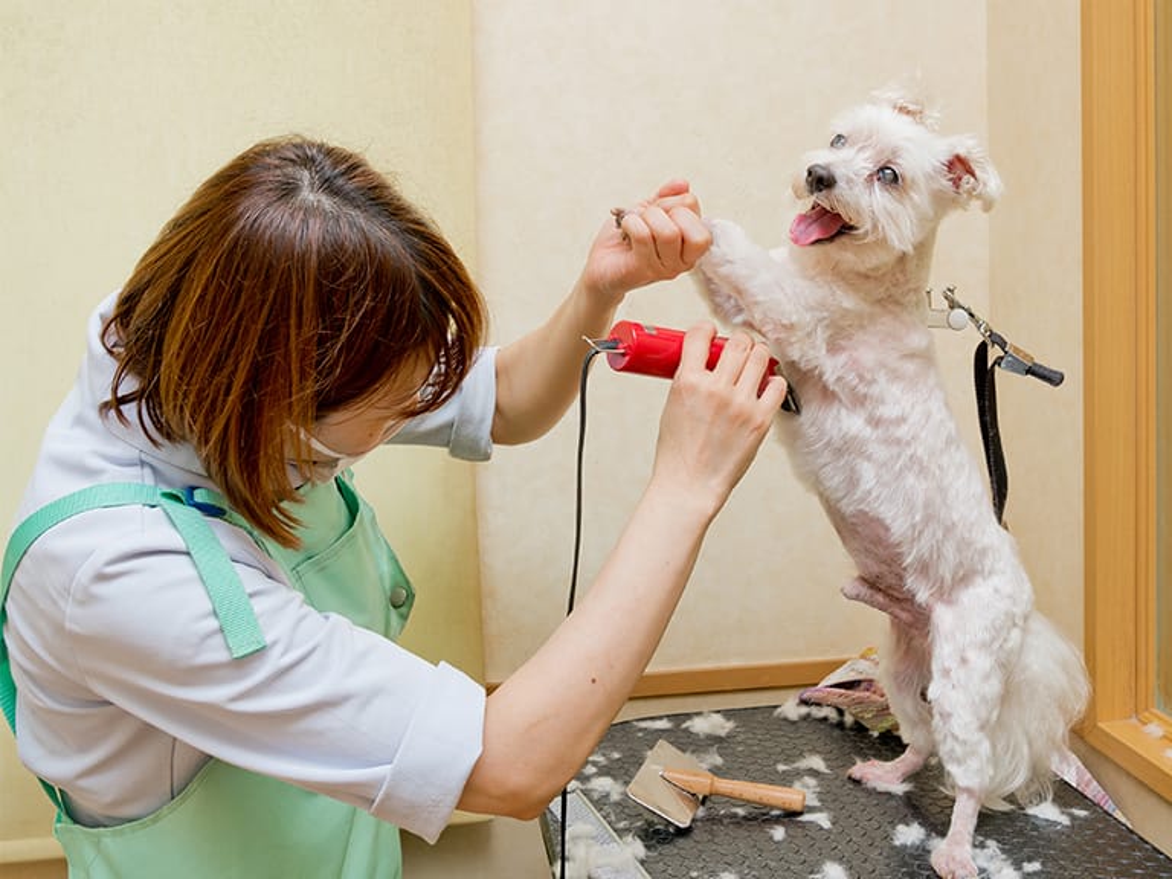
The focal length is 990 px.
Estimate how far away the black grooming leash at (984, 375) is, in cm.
106.5
